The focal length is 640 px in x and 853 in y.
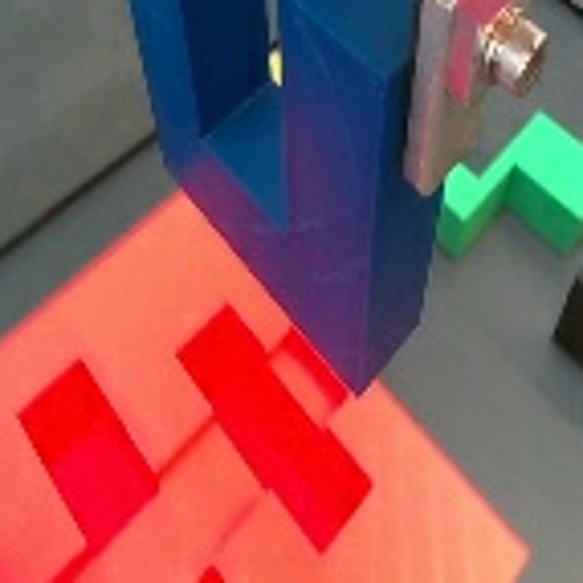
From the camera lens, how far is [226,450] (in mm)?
308

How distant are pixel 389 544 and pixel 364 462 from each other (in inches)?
1.17

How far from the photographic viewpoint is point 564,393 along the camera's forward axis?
0.365 meters

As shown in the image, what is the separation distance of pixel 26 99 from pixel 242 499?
0.250 metres

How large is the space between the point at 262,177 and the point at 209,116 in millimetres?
25

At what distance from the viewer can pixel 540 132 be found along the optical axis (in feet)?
1.375

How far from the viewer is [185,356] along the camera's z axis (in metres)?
0.357

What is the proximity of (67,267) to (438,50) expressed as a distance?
34.2 cm

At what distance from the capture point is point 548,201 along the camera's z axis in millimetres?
399

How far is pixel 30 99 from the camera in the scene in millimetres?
416

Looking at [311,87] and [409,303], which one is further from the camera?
[409,303]

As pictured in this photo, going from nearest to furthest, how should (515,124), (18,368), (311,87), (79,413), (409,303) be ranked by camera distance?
(311,87)
(409,303)
(18,368)
(79,413)
(515,124)

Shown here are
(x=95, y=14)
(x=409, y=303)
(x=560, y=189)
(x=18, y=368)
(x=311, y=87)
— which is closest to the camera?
(x=311, y=87)

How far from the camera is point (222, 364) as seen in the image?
0.358 metres

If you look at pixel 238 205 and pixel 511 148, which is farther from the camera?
pixel 511 148

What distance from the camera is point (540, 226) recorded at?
415 mm

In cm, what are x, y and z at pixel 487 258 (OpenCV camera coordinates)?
(12.8, -1.6, 41.0)

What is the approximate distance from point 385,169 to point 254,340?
0.218m

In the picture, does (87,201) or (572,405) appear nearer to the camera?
(572,405)

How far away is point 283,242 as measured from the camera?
20.3 cm

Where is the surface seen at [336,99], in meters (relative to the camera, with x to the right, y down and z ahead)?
(0.010, -0.033, 0.143)

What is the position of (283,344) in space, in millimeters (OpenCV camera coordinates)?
(-4, 20, 331)

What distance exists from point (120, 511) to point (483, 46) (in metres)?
0.275
